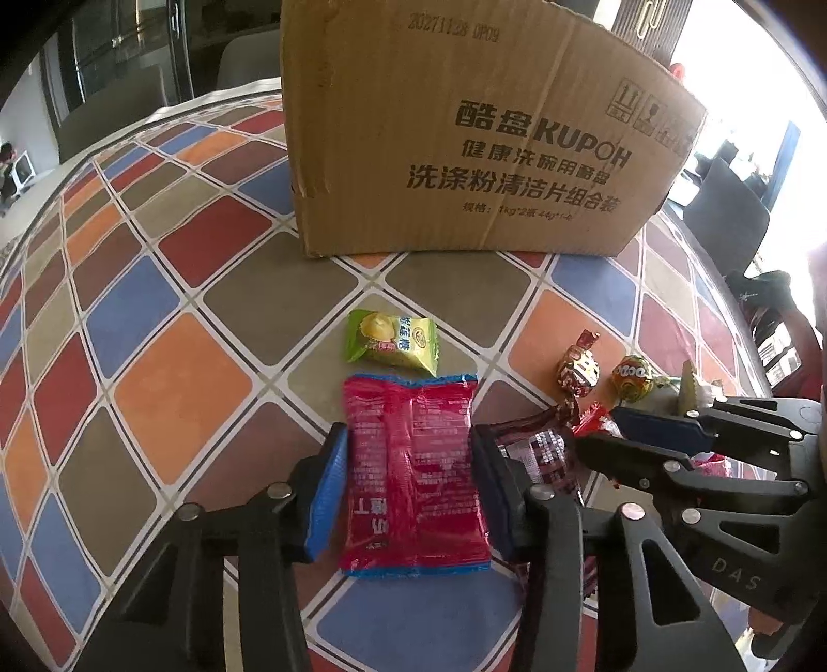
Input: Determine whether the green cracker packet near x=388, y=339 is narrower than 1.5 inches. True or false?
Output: true
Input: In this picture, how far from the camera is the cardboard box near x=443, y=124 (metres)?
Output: 0.104 metres
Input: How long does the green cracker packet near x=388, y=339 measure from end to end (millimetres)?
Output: 42 millimetres
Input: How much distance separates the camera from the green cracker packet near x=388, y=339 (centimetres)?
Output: 13.2 centimetres
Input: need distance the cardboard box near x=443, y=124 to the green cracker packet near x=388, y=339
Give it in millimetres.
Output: 93 millimetres
